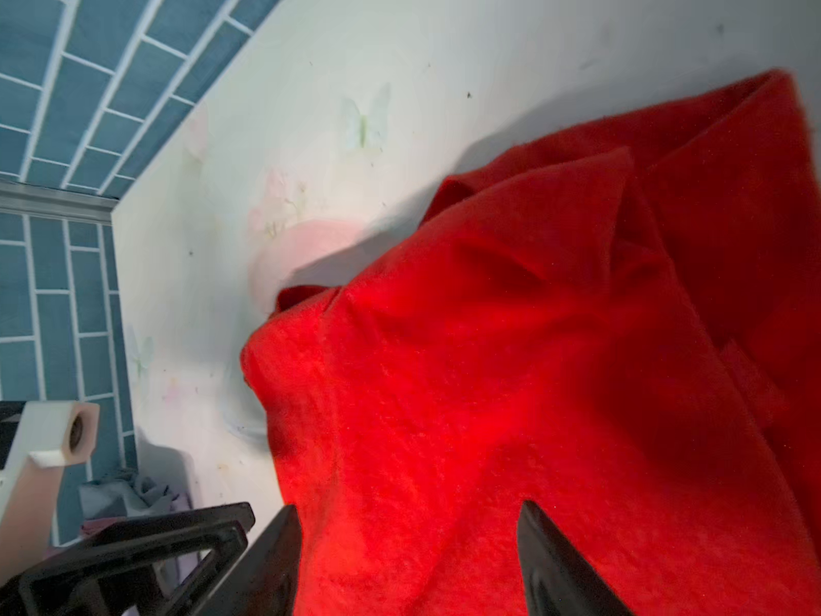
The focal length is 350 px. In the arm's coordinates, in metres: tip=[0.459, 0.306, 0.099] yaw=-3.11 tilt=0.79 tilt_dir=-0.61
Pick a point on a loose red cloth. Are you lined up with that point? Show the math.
Loose red cloth: at (544, 372)
Where the gripper would land if it went straight down: (487, 451)
Gap right in the image ≈ 0.020 m
Gap up in the image ≈ 0.031 m
Image right, in the arm's axes = (cos(yaw), sin(yaw)) = (cos(-3.11), sin(-3.11)) = (-1.000, -0.032)
Image up, in the arm's axes = (-sin(yaw), cos(yaw)) = (0.032, -1.000)
Move = gap right × image right + gap up × image up = 0.020 × (-1.000, -0.032) + 0.031 × (0.032, -1.000) = (-0.019, -0.032) m
Target = tip + move = (0.459, 0.306) + (-0.019, -0.032) = (0.440, 0.274) m
Distance to move = √((-0.019)² + (-0.032)²) = 0.037 m
Lined up (within 0.02 m)? 0.037 ≥ 0.02, so no
